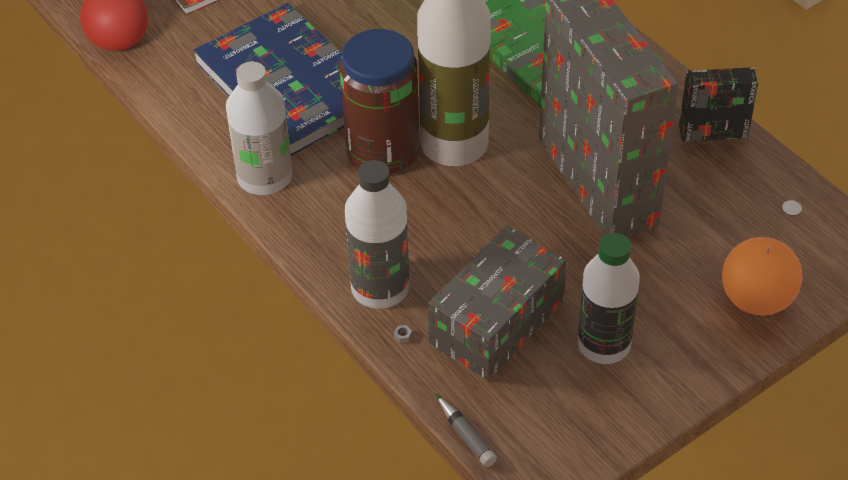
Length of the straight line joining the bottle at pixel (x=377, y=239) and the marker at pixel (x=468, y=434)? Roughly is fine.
0.2 m

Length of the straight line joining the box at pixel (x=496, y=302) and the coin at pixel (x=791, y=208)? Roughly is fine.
0.4 m

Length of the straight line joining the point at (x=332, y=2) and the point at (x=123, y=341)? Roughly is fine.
1.0 m

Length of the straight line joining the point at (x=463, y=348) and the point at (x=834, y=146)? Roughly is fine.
1.7 m

